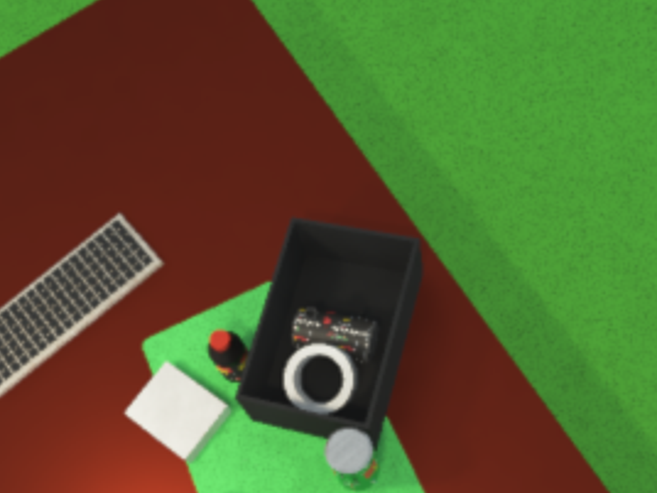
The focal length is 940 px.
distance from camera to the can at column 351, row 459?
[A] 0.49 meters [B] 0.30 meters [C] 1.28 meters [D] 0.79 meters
[C]
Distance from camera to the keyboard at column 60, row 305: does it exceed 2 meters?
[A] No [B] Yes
[A]
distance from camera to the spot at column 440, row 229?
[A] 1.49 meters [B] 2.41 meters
[B]
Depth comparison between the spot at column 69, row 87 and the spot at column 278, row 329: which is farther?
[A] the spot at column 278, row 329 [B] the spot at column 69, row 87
[B]
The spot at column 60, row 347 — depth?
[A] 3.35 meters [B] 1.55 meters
[B]
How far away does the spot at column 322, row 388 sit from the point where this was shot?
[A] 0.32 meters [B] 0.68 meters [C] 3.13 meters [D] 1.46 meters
[D]
